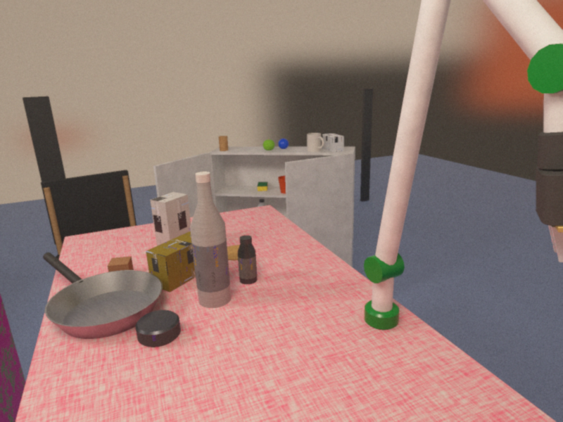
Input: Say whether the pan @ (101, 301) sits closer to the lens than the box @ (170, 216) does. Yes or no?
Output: Yes
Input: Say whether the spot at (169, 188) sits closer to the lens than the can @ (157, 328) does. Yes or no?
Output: No
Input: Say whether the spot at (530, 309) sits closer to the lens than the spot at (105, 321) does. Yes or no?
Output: No
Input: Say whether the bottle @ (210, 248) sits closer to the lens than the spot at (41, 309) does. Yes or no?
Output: Yes
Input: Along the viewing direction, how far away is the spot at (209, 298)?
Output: About 907 millimeters
